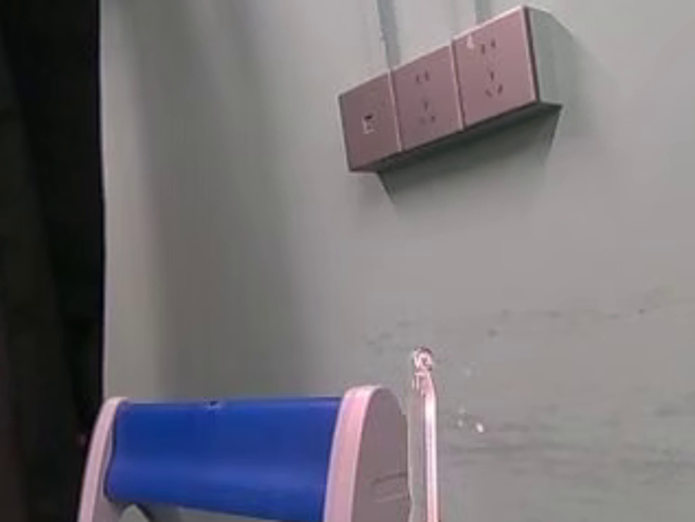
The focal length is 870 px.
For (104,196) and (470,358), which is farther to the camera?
(104,196)

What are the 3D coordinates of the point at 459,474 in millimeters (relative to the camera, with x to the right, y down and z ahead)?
(119, 228, 899)

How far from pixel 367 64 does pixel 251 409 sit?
0.576 metres

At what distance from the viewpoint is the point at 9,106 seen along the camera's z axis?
105.6cm

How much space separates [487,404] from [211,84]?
24.97 inches

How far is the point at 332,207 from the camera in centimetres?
104.9

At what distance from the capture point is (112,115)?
1.465 meters

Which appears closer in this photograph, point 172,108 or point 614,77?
point 614,77

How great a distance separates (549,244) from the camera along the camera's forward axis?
2.655 feet

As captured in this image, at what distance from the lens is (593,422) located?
769 mm

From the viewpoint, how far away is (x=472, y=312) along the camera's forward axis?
88.4cm

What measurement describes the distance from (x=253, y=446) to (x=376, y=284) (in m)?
0.511

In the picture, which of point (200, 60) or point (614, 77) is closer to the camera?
point (614, 77)

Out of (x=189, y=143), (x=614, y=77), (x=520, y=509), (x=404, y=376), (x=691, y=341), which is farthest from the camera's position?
(x=189, y=143)

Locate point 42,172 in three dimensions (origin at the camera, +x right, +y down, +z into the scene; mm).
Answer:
(-448, -128, 1302)

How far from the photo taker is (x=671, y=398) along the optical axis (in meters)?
0.709

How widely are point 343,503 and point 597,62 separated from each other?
50.3 centimetres

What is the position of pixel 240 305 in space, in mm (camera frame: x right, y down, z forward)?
(-149, 64, 1210)

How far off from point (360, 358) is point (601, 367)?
1.092 feet

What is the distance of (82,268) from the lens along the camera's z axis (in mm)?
1299

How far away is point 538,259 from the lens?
81.8 cm

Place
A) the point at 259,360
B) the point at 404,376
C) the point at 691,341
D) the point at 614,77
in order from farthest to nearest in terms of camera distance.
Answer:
the point at 259,360 → the point at 404,376 → the point at 614,77 → the point at 691,341

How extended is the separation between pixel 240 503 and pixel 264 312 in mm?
678
